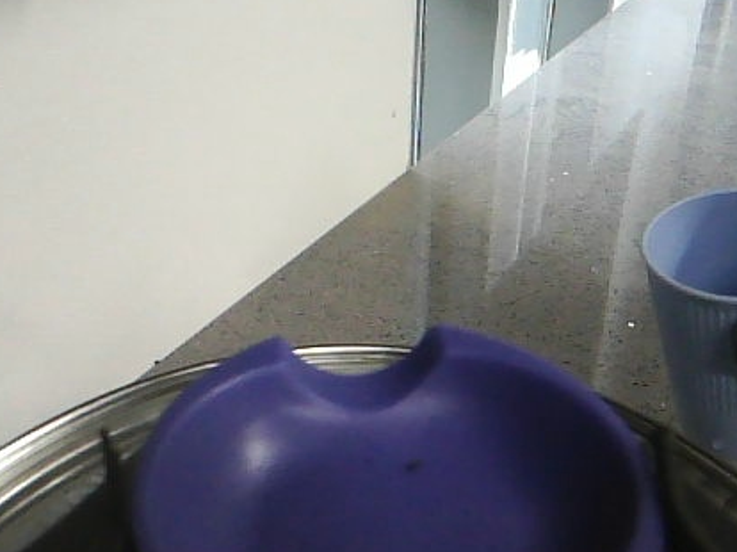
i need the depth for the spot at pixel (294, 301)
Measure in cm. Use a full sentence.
Along the camera's viewing axis, the spot at pixel (294, 301) is 62.3 centimeters out.
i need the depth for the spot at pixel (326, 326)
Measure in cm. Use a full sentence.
Along the camera's viewing axis, the spot at pixel (326, 326) is 59.8 centimeters out.
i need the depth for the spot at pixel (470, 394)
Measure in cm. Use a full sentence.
Along the camera's viewing axis, the spot at pixel (470, 394) is 10.6 centimeters out.
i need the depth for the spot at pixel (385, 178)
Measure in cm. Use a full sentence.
Along the camera's viewing axis, the spot at pixel (385, 178) is 80.6 centimeters out.
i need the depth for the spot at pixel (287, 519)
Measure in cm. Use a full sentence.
Along the camera's viewing axis, the spot at pixel (287, 519) is 9.6 centimeters out.
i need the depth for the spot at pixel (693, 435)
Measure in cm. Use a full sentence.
Along the camera's viewing axis, the spot at pixel (693, 435) is 41.1 centimeters out.
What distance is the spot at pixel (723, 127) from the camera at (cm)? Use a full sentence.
Looking through the camera, the spot at pixel (723, 127) is about 94.4 centimeters away.
